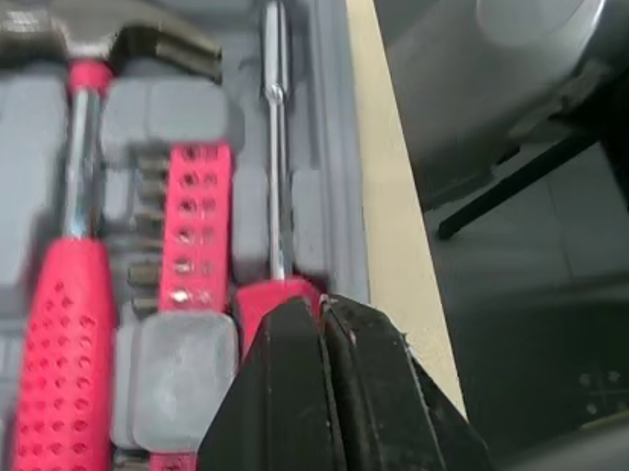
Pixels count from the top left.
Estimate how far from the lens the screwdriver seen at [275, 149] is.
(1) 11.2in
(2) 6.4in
2
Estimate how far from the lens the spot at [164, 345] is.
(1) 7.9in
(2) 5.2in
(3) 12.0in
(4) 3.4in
2
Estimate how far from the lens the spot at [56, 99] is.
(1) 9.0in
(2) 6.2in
2
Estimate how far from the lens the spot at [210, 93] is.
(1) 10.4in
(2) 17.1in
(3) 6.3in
3
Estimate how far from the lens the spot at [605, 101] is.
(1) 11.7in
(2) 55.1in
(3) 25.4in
1
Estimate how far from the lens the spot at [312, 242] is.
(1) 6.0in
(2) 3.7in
1
